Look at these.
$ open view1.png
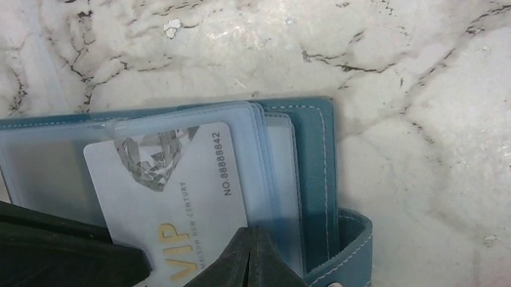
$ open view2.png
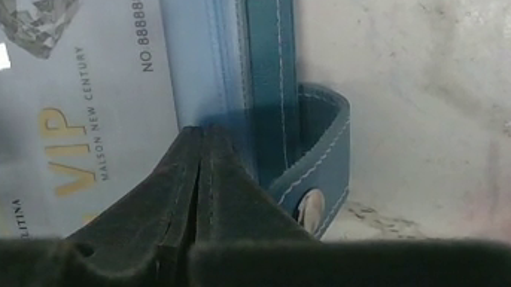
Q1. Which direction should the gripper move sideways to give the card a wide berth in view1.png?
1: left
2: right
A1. 2

